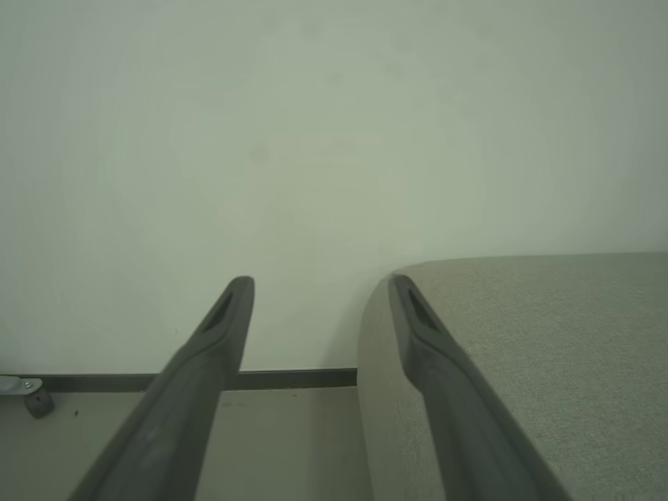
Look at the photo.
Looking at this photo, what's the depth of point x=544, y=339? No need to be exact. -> About 34 centimeters.
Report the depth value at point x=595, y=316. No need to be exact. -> About 36 centimeters.
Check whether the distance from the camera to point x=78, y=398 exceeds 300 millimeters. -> Yes.
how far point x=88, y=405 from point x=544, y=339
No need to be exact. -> About 86 centimeters.
